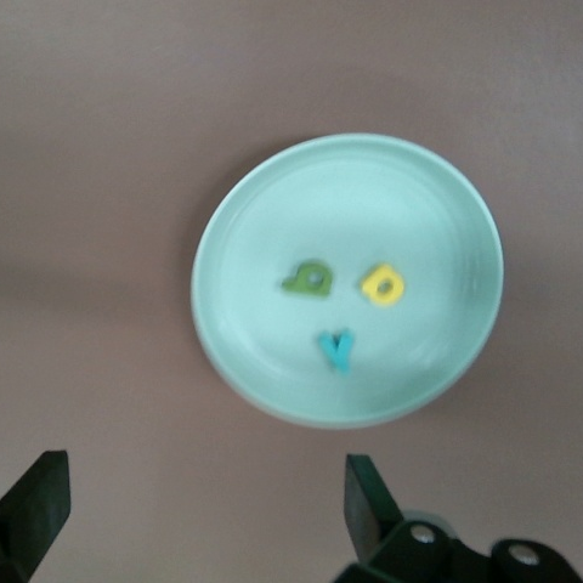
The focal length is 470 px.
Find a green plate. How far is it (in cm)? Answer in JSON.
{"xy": [422, 207], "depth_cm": 29.9}
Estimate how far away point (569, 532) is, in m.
0.395
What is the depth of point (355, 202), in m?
0.302
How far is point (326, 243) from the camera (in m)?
0.313
